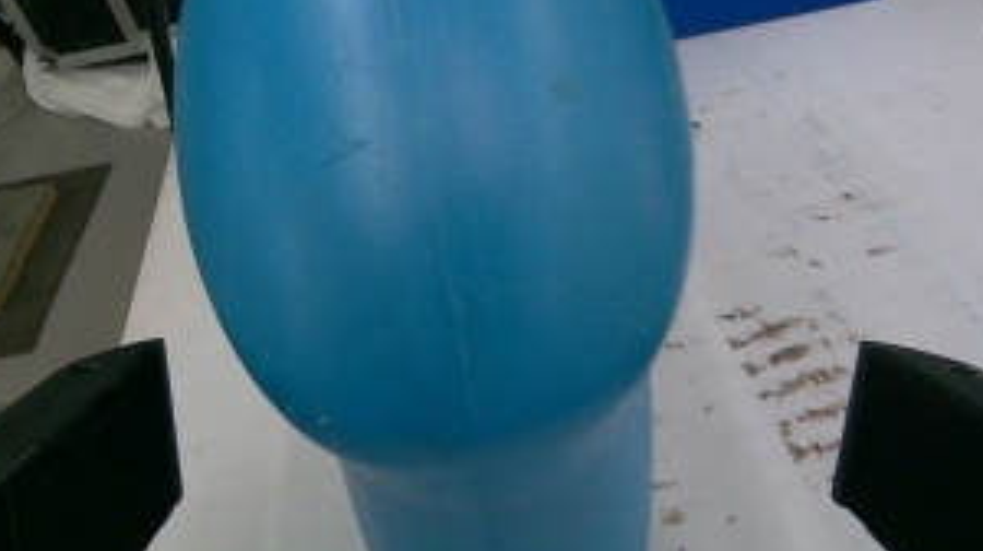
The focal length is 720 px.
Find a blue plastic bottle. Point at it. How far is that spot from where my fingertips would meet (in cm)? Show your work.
Where the fingertips would meet: at (494, 369), depth ≈ 11.2 cm
Blue plastic bottle: at (430, 113), depth ≈ 5.3 cm
Forward = object depth - fingertip depth = 5.3 - 11.2 = -5.9 cm
Right of the fingertips ≈ -0.9 cm
Down from the fingertips ≈ -2.3 cm
Distance = sqrt(forward^2 + right^2 + down^2) = sqrt((-5.9)^2 + (-0.9)^2 + (-2.3)^2) = 6.4 cm
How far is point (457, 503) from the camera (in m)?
0.073
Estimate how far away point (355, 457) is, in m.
0.062
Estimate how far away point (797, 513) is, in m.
0.193
